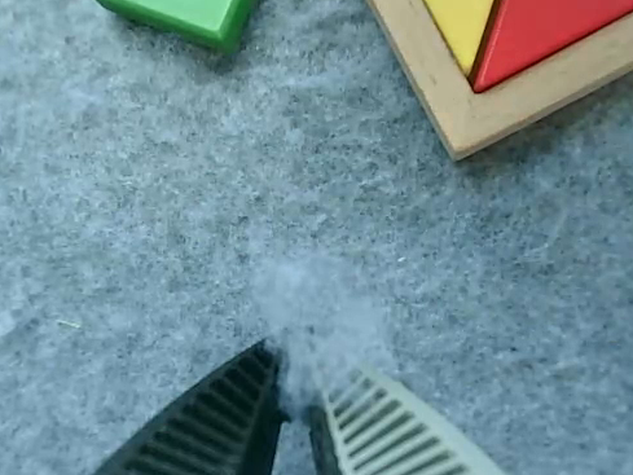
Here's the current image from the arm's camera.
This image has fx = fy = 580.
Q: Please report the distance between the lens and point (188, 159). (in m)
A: 0.140 m.
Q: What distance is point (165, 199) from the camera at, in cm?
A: 14.0 cm.
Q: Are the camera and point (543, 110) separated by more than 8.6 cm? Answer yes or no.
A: Yes.
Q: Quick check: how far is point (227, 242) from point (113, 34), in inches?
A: 2.3 in.
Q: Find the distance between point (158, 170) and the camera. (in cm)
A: 14.1 cm.
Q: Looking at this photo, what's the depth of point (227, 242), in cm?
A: 13.6 cm.
